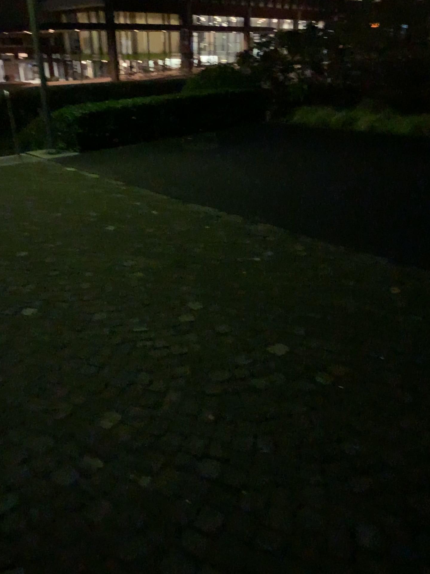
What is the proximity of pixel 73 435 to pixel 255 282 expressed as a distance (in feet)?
5.39

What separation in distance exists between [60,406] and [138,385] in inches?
13.9

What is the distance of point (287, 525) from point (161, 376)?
3.09 ft

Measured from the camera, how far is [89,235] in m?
4.15

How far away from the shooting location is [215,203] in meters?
4.91

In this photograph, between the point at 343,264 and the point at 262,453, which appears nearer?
the point at 262,453

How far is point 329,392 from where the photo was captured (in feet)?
7.08

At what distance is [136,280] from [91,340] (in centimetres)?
78

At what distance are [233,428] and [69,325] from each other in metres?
1.25

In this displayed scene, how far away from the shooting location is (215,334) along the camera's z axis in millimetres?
2623

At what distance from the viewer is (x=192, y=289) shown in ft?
10.3

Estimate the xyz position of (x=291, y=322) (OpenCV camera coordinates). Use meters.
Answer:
(0.44, 0.20, 2.72)

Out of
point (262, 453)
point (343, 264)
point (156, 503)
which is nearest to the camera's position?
point (156, 503)

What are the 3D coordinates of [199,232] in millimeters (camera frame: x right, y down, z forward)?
(-132, -467, 4131)

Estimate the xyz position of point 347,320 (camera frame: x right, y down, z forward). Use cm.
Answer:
(76, 19, 273)

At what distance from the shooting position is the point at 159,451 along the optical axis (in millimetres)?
1874

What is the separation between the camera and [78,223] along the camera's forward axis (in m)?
4.44

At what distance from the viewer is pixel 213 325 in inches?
107

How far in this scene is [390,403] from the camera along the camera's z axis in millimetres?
2070

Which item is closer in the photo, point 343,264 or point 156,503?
point 156,503

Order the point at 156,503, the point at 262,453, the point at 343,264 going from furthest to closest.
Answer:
the point at 343,264, the point at 262,453, the point at 156,503

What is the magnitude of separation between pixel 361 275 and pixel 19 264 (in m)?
2.49
